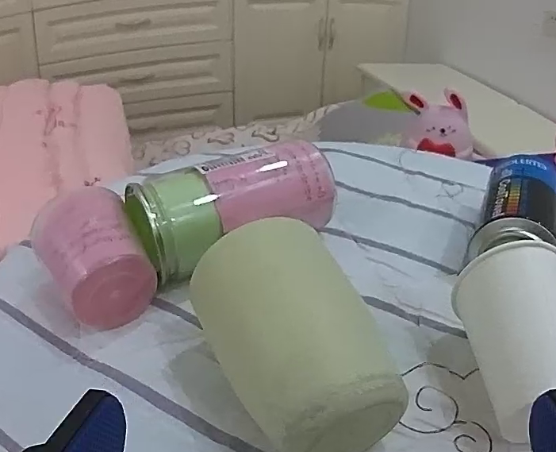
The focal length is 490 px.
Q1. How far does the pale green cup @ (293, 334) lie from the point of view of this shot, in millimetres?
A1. approximately 196 mm

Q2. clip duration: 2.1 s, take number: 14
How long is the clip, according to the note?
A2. 2.1 s

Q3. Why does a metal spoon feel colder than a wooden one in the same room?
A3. Metal conducts heat away from your hand faster than wood does.

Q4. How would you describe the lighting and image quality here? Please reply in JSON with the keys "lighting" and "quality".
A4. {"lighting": "fairly even indoor light", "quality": "slightly soft, but objects are easy to make out"}

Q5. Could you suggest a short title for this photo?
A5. Cups and containers on striped cloth

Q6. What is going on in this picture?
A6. Several cups, a pink and green container and a dark can are on a striped cloth, with pale cabinets and a pink bunny-like toy in the background.

